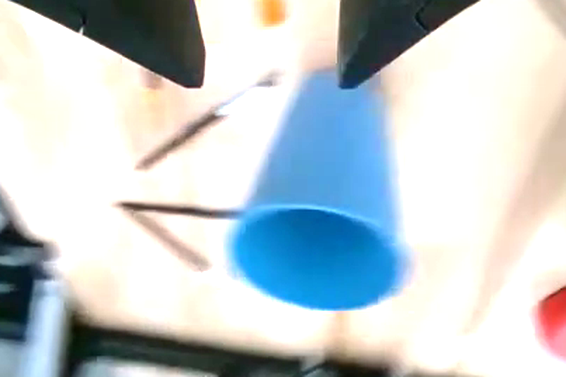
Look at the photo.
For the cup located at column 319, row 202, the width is 6.7 cm.
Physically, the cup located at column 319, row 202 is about 13.5 cm in length.
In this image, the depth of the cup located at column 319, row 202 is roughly 18.4 cm.
